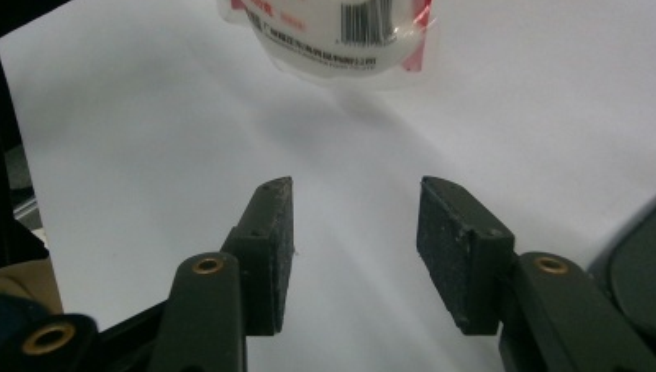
What's the camera depth reading for the pouch seen at [335, 31], in cm? Number only. 15.3
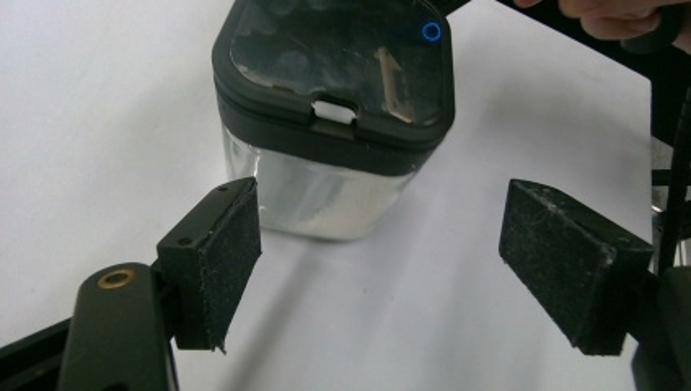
What's the camera depth reading for pixel [87, 119], in cm? Number only. 17.2
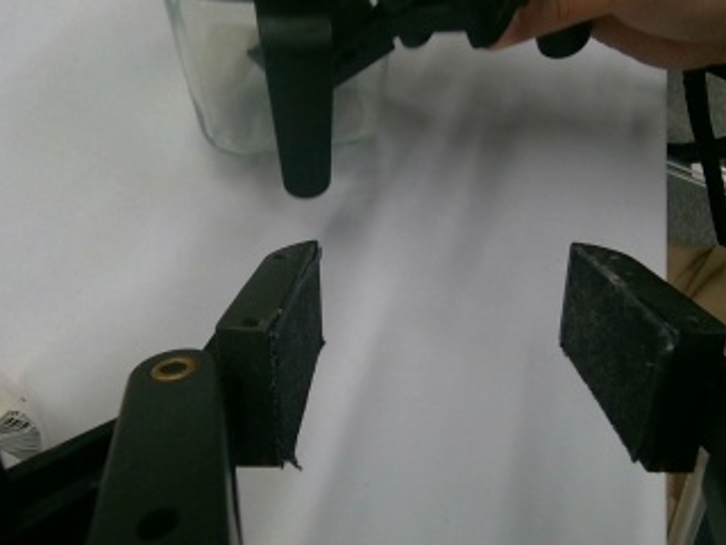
What's the camera depth reading for pixel [339, 282], in cm? Number only. 18.9
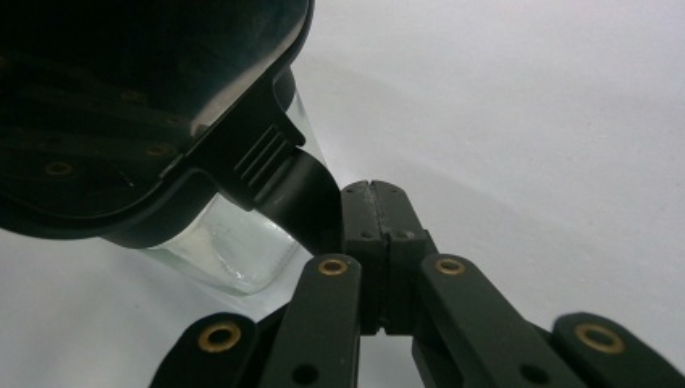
What's the camera depth reading for pixel [537, 225], in cm? Number only. 13.4
